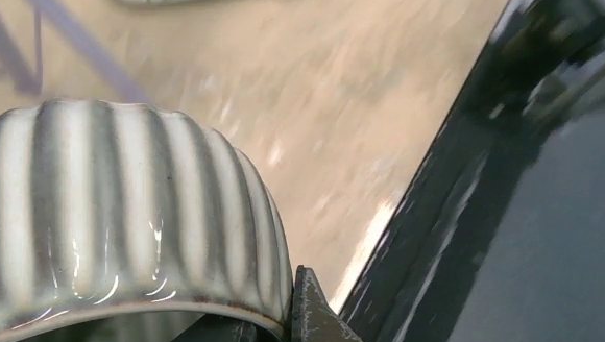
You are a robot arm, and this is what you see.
depth from camera for the mug at (85, 208)
Measure in inches.

Around 3.3 inches.

Work out how far the spot at pixel (51, 72) is from the camera's viewpoint. Measure in inches.

Around 17.2 inches.

What distance separates the spot at pixel (9, 286) from the camera, in inches?

Around 2.9 inches.

